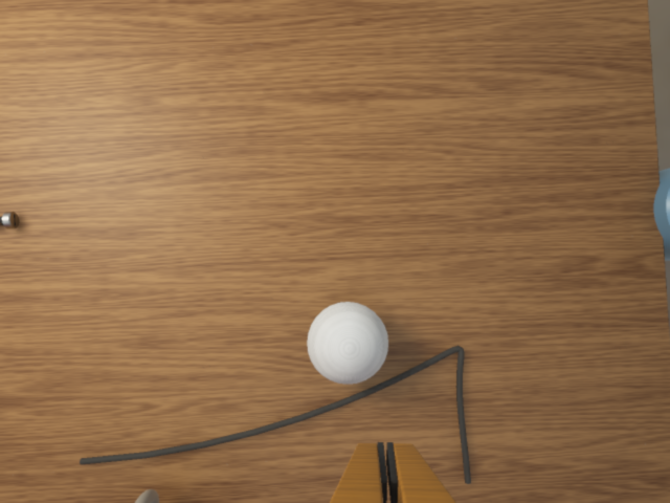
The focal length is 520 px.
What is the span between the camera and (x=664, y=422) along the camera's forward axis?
46.2 centimetres

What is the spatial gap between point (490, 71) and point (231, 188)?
0.258 m

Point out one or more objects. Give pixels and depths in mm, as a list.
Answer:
- ball (348, 343): 393 mm

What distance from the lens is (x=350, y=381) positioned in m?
0.408

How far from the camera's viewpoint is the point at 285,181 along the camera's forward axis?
1.522 ft

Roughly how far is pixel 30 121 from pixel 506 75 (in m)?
0.430

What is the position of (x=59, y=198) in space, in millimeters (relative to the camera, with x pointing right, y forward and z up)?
(-246, 460, 47)

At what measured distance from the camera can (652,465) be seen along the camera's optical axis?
0.460 m

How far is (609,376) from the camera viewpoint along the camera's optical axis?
0.462 meters

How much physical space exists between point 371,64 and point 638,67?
245mm

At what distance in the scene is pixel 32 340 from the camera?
1.492 feet

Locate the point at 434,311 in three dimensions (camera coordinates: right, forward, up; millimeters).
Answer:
(89, 462, -54)

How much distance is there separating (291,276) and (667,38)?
2.329ft

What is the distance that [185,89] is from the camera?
466 mm

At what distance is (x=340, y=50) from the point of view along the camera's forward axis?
46.9cm
